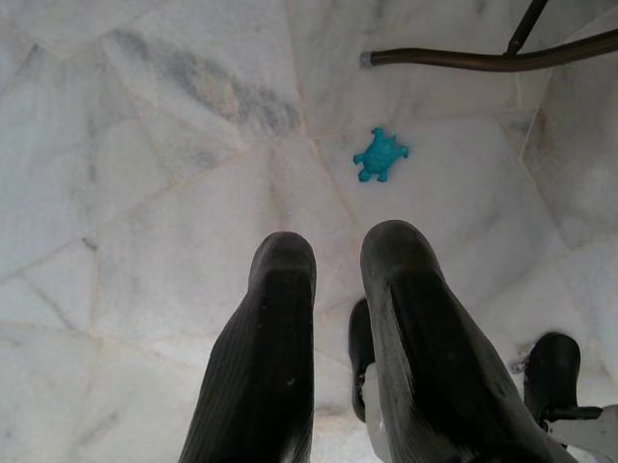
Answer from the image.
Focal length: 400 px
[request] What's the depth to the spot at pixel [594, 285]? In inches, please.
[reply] 24.8
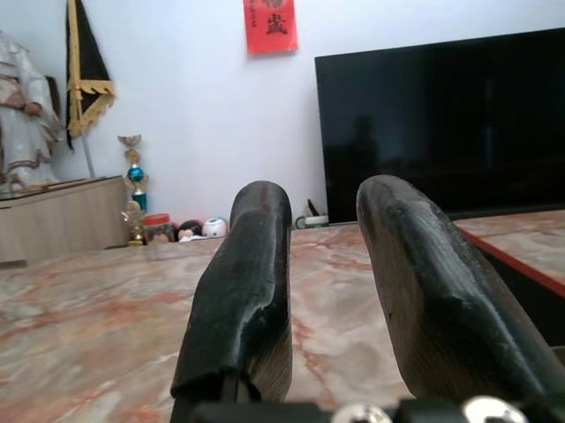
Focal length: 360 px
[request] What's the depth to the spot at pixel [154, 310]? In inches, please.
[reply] 21.9
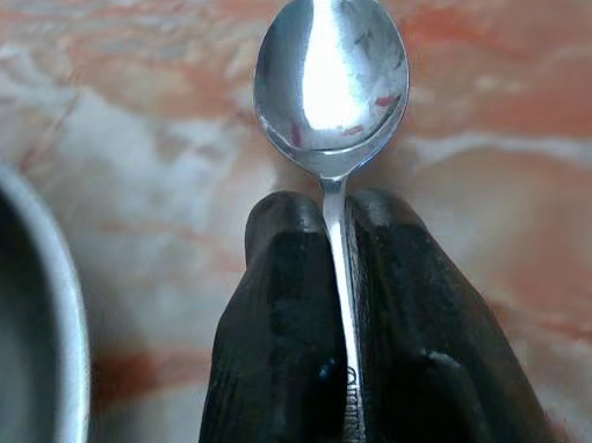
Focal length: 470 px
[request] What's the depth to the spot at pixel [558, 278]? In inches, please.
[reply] 4.9
